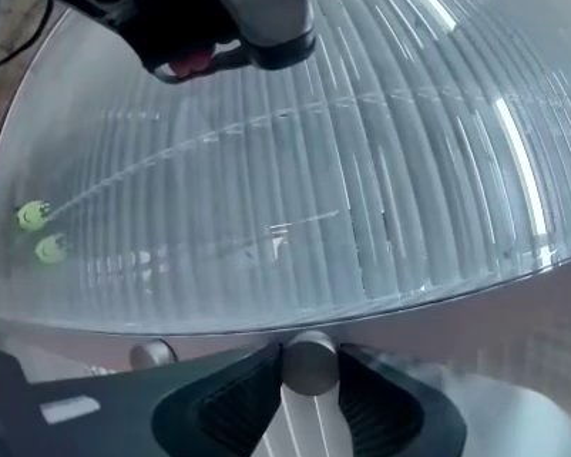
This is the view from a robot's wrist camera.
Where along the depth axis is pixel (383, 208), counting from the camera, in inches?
5.4 inches

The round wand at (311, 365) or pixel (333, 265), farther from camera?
Pixel (333, 265)

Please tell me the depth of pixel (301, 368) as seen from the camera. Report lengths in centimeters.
9.7 centimeters

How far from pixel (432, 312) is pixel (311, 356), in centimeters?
6.9 centimeters

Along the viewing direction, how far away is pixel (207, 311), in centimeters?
15.0 centimeters

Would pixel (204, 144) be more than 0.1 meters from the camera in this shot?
Yes

